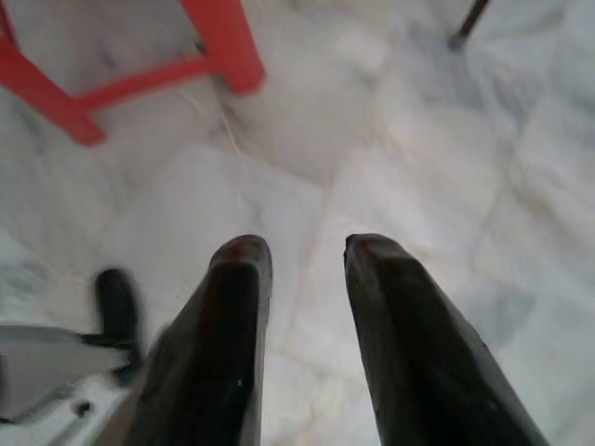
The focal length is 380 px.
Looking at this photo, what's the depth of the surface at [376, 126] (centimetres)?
about 65.7 centimetres

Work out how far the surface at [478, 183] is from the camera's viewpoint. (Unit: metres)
about 0.663 metres

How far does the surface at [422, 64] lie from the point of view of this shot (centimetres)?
about 66.4 centimetres

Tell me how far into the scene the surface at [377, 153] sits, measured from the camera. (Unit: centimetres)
about 65.6 centimetres

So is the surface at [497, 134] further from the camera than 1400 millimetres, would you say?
no

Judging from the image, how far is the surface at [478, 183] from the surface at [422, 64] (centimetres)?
about 23.4 centimetres

